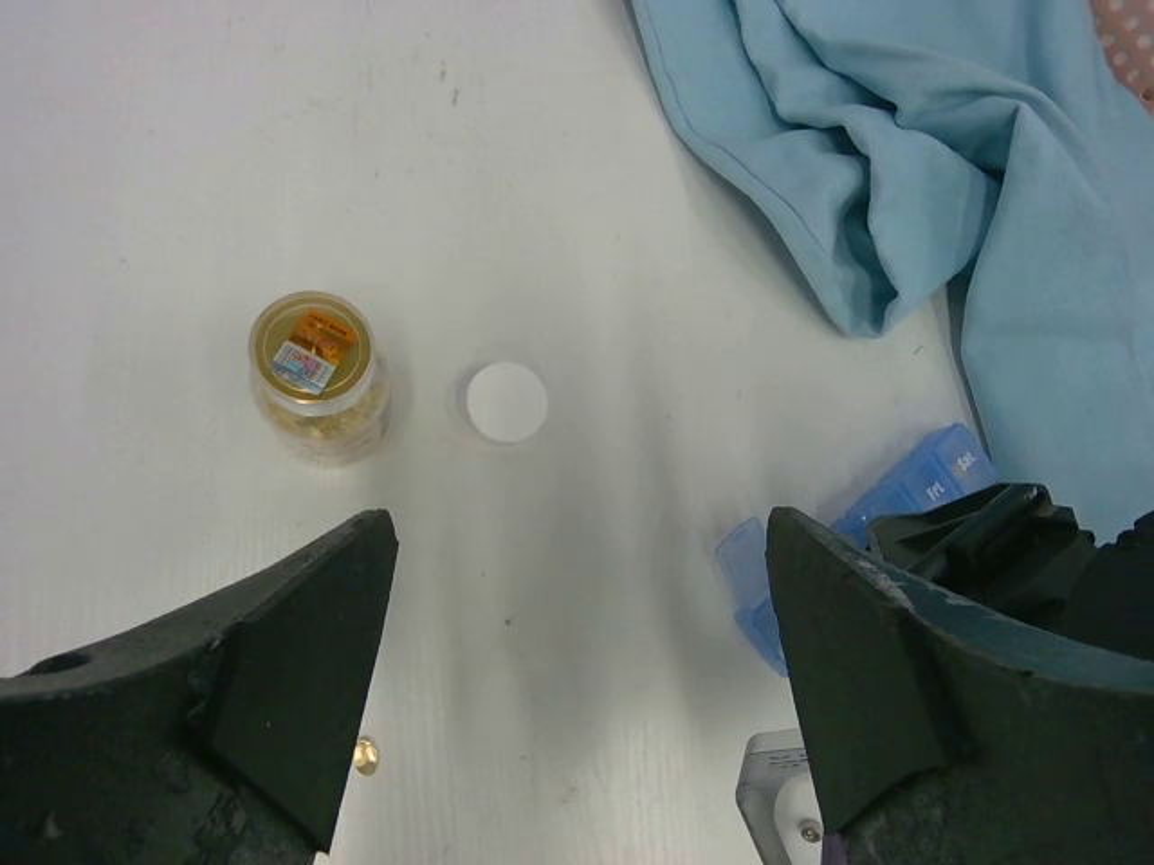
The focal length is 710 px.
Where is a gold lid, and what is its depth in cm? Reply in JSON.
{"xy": [282, 316], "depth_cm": 22.7}
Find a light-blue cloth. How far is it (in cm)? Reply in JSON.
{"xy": [924, 143], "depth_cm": 37.9}
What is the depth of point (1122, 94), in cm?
44.5
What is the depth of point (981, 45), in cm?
44.2
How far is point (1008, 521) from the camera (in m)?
0.242
